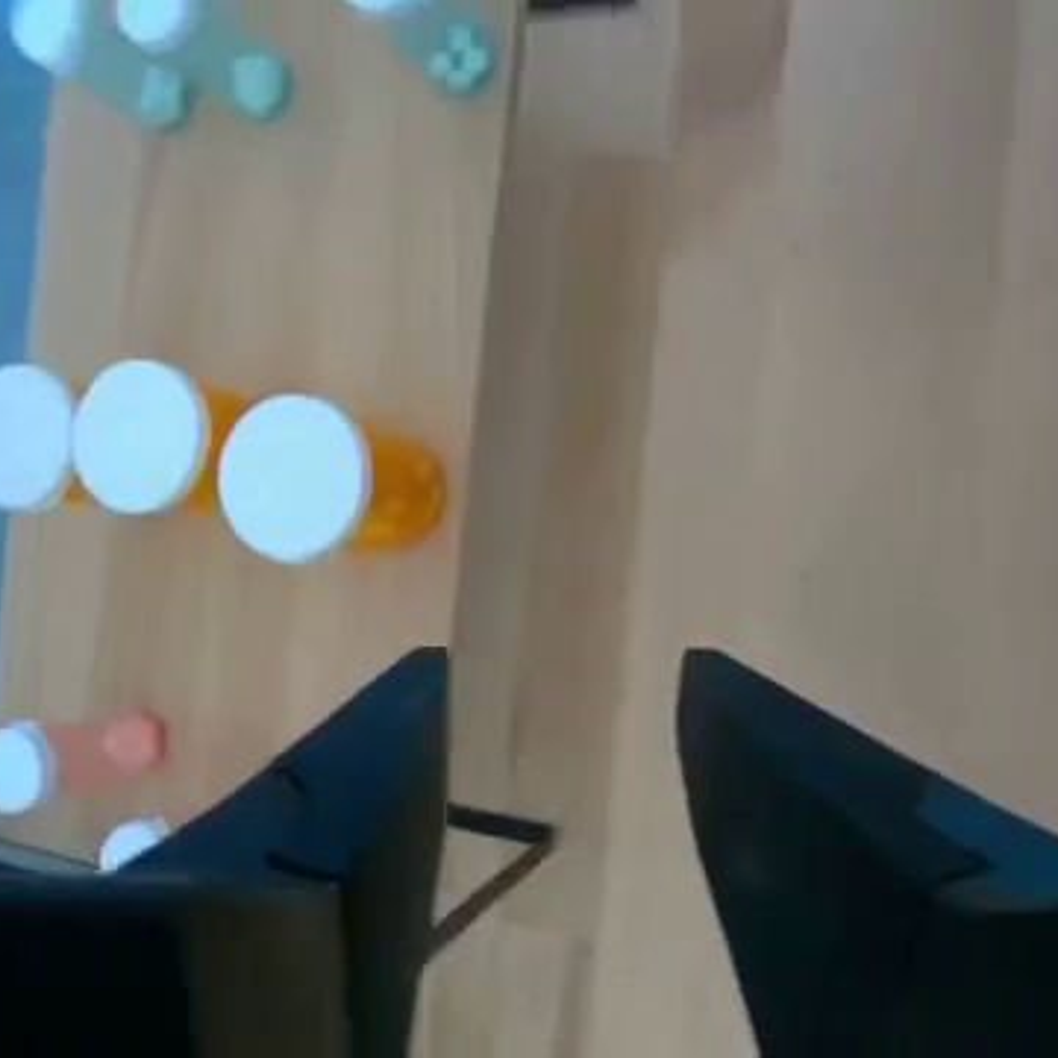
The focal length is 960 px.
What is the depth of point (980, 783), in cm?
38.0
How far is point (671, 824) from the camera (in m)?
0.425
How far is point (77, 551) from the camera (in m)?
0.361
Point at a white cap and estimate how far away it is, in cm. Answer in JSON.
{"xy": [298, 454], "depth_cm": 25.8}
